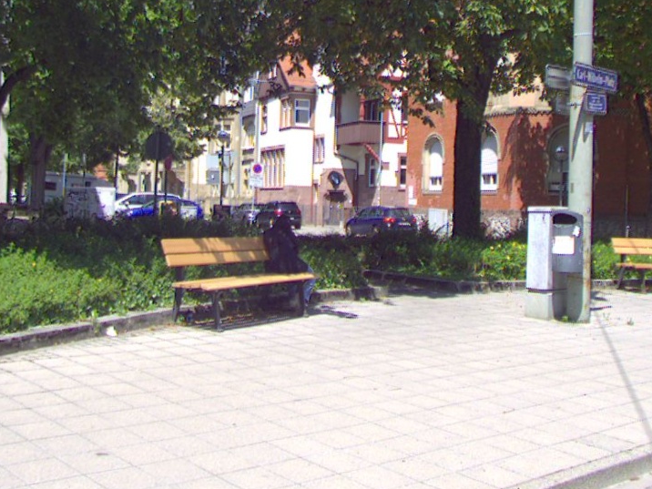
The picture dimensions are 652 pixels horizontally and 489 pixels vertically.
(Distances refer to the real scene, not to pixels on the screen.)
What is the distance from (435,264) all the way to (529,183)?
22.4m

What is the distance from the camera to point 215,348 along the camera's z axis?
7.58 m

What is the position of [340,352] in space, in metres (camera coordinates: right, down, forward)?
(0.11, 0.89, 7.86)

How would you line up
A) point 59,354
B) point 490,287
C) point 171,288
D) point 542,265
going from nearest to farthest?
point 59,354 < point 171,288 < point 542,265 < point 490,287

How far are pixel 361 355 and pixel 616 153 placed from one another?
3154cm

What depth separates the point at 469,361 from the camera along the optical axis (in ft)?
26.1

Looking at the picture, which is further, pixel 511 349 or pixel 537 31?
pixel 537 31

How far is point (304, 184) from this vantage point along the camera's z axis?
61.0m

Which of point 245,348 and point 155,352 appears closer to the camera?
point 155,352

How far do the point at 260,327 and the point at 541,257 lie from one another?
4126 mm

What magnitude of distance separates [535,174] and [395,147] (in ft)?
64.5

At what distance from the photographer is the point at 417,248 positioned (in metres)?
16.3

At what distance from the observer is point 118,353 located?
7081 mm

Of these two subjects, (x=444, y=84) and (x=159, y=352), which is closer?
(x=159, y=352)

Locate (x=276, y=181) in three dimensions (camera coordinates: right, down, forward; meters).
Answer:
(-3.55, -4.28, 63.27)

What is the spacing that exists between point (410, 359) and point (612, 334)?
3.27 metres

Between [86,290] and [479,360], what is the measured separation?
11.7ft

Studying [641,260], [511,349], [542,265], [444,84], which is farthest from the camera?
[444,84]

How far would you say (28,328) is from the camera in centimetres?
729

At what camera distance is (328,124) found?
59.0m

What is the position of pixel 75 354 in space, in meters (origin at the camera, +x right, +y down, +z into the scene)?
(-1.96, 0.83, 6.93)

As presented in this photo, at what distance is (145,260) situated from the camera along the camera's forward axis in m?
9.76

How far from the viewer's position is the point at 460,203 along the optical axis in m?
20.4
